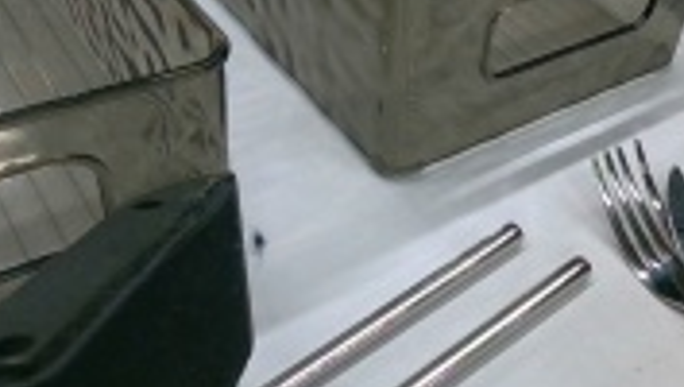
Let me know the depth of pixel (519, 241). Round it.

Pixel (519, 241) lies at roughly 27 cm from the camera.

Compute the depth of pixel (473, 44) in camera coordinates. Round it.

Along the camera's viewing axis, pixel (473, 44) is 26 cm out.

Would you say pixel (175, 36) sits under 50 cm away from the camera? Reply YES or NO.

YES.

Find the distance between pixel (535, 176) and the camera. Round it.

From where the picture was taken, pixel (535, 176) is about 29 cm away.

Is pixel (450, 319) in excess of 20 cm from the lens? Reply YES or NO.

YES.

